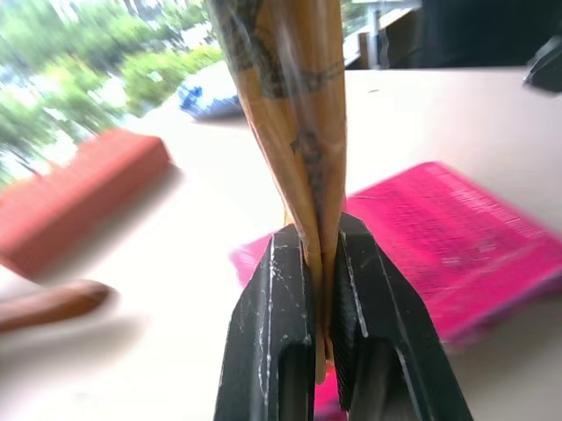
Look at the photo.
Report the depth value at the point at x=12, y=243. Roughly is fine. -> 38 cm
What depth would a depth sensor at the camera report for the point at x=354, y=378? Roughly is fine. -> 6 cm
What depth would a depth sensor at the camera report for the point at x=384, y=288? Roughly is fine. -> 6 cm
